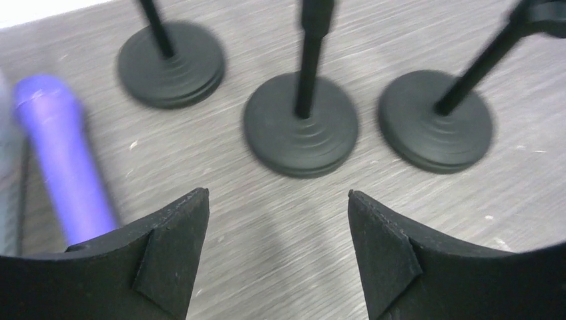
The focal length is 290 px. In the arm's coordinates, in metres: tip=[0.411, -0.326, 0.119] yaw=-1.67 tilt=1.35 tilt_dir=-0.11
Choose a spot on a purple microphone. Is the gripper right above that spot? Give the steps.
Purple microphone: pixel (48, 108)
Spot straight below the gripper: (276, 238)
Offset right in the picture ≈ -0.186 m
Offset up in the picture ≈ 0.092 m
Picture right, in the arm's axes = (cos(yaw), sin(yaw)) = (cos(-1.67), sin(-1.67)) = (-0.099, -0.995)
Picture up, in the arm's axes = (-sin(yaw), cos(yaw)) = (0.995, -0.099)
Move = offset right × picture right + offset up × picture up = -0.186 × (-0.099, -0.995) + 0.092 × (0.995, -0.099) = (0.110, 0.176) m
New position = tip + move = (0.411, -0.326) + (0.110, 0.176) = (0.521, -0.150) m
Length of the move = √(0.110² + 0.176²) = 0.208 m
Lined up (within 0.02 m)? 0.208 ≥ 0.02, so no
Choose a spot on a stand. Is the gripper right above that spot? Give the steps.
Stand: pixel (171, 55)
Spot straight below the gripper: (276, 238)
Offset right in the picture ≈ -0.106 m
Offset up in the picture ≈ 0.174 m
Picture right, in the arm's axes = (cos(yaw), sin(yaw)) = (cos(-1.67), sin(-1.67)) = (-0.099, -0.995)
Picture up, in the arm's axes = (-sin(yaw), cos(yaw)) = (0.995, -0.099)
Move = offset right × picture right + offset up × picture up = -0.106 × (-0.099, -0.995) + 0.174 × (0.995, -0.099) = (0.184, 0.088) m
New position = tip + move = (0.411, -0.326) + (0.184, 0.088) = (0.595, -0.238) m
Length of the move = √(0.184² + 0.088²) = 0.204 m
Lined up (within 0.02 m)? 0.204 ≥ 0.02, so no
